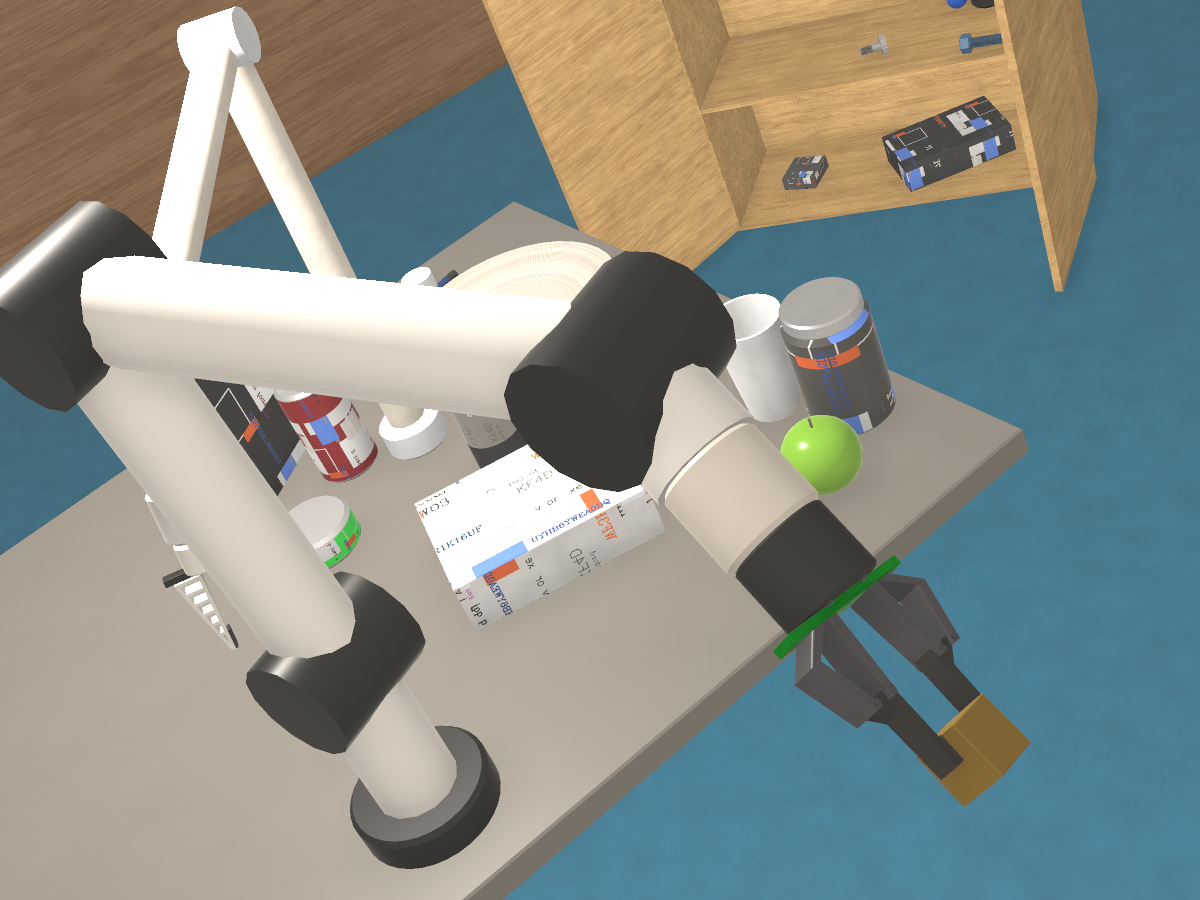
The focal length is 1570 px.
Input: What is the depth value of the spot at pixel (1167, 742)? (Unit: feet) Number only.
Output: 7
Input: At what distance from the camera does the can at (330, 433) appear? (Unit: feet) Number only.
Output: 5
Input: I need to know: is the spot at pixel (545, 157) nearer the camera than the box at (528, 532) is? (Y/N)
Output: N
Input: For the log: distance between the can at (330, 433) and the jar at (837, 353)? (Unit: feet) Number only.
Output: 2
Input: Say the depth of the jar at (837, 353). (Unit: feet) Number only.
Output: 5
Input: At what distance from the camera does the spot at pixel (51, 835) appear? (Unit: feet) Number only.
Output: 5
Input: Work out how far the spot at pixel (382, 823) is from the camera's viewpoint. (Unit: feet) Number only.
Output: 4
